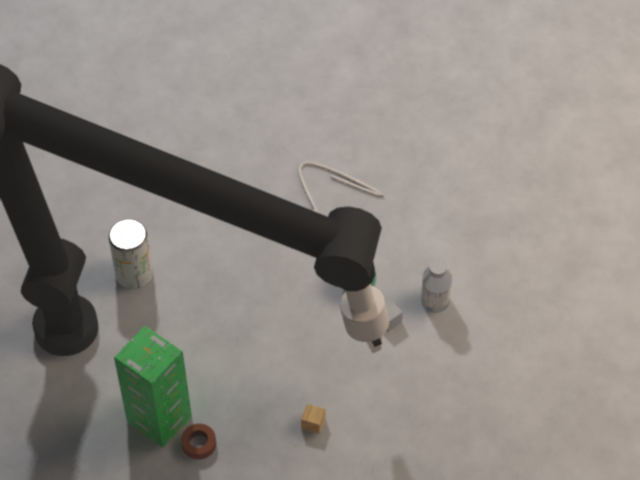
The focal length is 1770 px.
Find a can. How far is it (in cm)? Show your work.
Location: (131, 254)
Edge pixels: (112, 257), (149, 251)
Span in the image = √((149 - 112)² + (257 - 251)²) = 37 px
Real span ≈ 6.5 cm
Distance from the camera = focal length · real span / span in the image = 1770 · 6.5 / 37 = 310.9 cm
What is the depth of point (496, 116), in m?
3.29
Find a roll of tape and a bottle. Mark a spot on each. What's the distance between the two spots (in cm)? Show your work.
Roll of tape: at (202, 450), depth ≈ 287.9 cm
Bottle: at (436, 287), depth ≈ 298.7 cm
Gap in the image plane ≈ 46.7 cm
Depth gap = 298.7 - 287.9 = 10.8 cm
Straight-line distance = √(gap in the image plane² + depth gap²) = √(46.7² + 10.8²) = 47.9 cm
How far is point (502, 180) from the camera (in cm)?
321.0
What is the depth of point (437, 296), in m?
3.01
